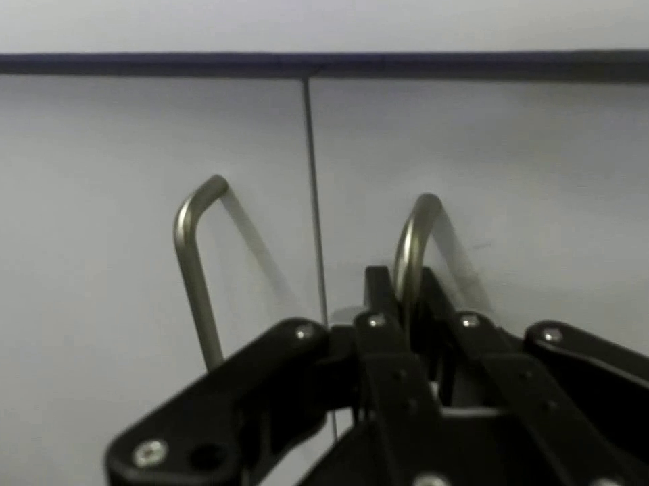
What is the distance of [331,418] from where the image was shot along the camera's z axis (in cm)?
25.3

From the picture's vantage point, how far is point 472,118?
145 mm

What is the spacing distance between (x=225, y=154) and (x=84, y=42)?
0.058 m

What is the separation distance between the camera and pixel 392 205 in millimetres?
170

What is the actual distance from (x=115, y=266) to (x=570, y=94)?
21.0 cm

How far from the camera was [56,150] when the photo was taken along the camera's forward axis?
217mm

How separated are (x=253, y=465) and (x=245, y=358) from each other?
2.2 centimetres

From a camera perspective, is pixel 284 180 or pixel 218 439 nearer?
pixel 218 439

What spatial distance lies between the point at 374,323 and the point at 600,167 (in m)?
0.077

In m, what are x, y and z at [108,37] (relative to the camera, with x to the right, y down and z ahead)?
(-0.068, -0.065, 0.154)

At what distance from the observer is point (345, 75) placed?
0.498ft

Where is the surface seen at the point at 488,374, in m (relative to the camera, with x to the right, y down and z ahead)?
(0.033, 0.026, 0.100)

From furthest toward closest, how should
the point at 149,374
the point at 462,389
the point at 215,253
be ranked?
1. the point at 149,374
2. the point at 215,253
3. the point at 462,389

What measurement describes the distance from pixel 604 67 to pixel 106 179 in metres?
0.188

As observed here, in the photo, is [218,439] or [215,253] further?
[215,253]

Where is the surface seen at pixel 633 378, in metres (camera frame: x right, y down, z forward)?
(0.064, 0.028, 0.106)

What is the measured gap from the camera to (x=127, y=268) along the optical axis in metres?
0.243

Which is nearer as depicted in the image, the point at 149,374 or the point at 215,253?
the point at 215,253

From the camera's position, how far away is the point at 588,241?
15.3 centimetres

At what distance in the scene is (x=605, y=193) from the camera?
143 millimetres

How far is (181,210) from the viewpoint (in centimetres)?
17.2

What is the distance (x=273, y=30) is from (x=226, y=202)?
8.0 cm

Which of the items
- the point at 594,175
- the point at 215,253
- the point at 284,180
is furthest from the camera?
the point at 215,253
